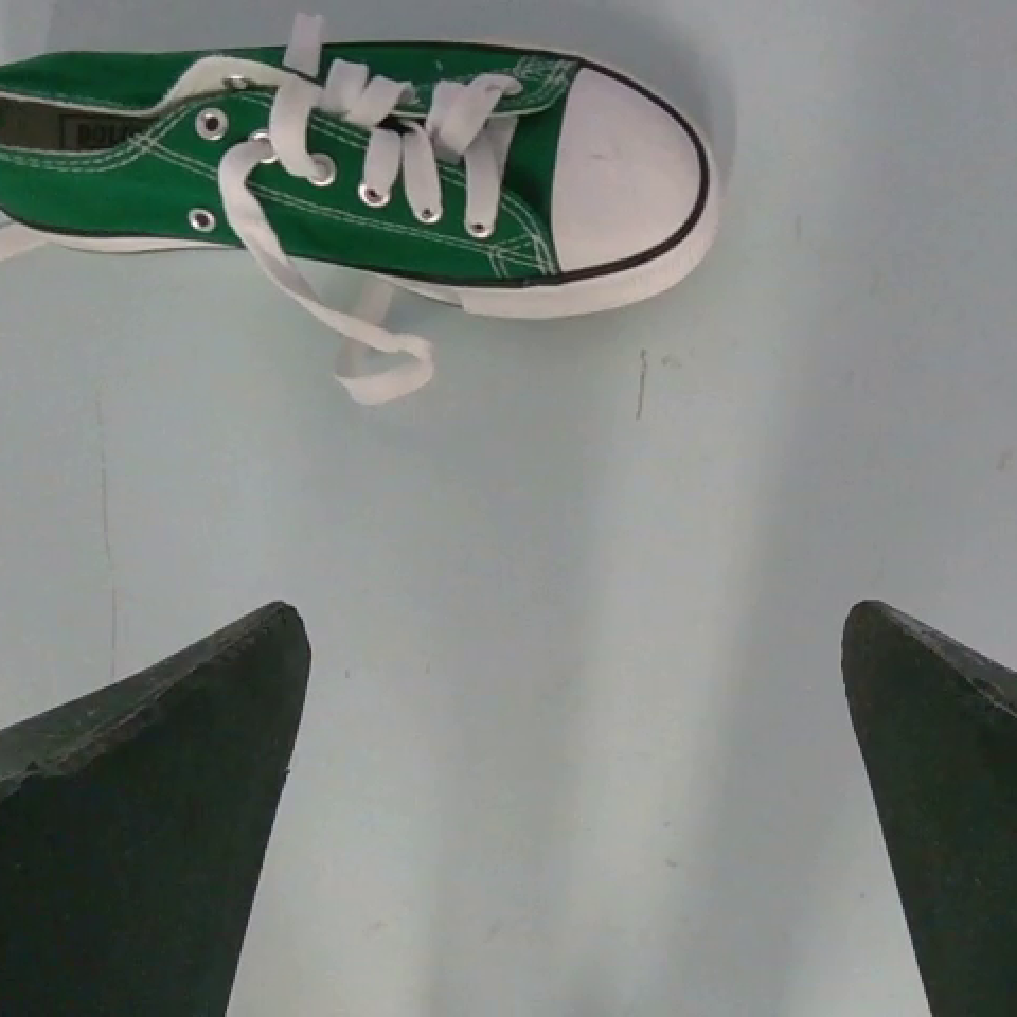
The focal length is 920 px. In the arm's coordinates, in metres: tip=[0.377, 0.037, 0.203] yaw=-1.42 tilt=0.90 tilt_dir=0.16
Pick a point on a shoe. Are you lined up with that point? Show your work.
Shoe: at (475, 170)
Where the gripper would land, going straight down: (580, 563)
Gap right in the image ≈ -0.032 m
Gap up in the image ≈ 0.127 m
Image right, in the arm's axes = (cos(yaw), sin(yaw)) = (cos(-1.42), sin(-1.42)) = (0.150, -0.989)
Image up, in the arm's axes = (-sin(yaw), cos(yaw)) = (0.989, 0.150)
Move = gap right × image right + gap up × image up = -0.032 × (0.150, -0.989) + 0.127 × (0.989, 0.150) = (0.121, 0.051) m
New position = tip + move = (0.377, 0.037) + (0.121, 0.051) = (0.498, 0.088) m
Length of the move = √(0.121² + 0.051²) = 0.131 m
Lined up (within 0.02 m)? 0.131 ≥ 0.02, so no
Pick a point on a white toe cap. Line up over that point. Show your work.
White toe cap: at (630, 170)
Where the gripper would land, going straight down: (580, 563)
Gap right in the image ≈ 0.017 m
Gap up in the image ≈ 0.132 m
Image right, in the arm's axes = (cos(yaw), sin(yaw)) = (cos(-1.42), sin(-1.42)) = (0.150, -0.989)
Image up, in the arm's axes = (-sin(yaw), cos(yaw)) = (0.989, 0.150)
Move = gap right × image right + gap up × image up = 0.017 × (0.150, -0.989) + 0.132 × (0.989, 0.150) = (0.133, 0.003) m
New position = tip + move = (0.377, 0.037) + (0.133, 0.003) = (0.510, 0.040) m
Length of the move = √(0.133² + 0.003²) = 0.133 m
Lined up before moving (within 0.02 m)? 0.133 ≥ 0.02, so no
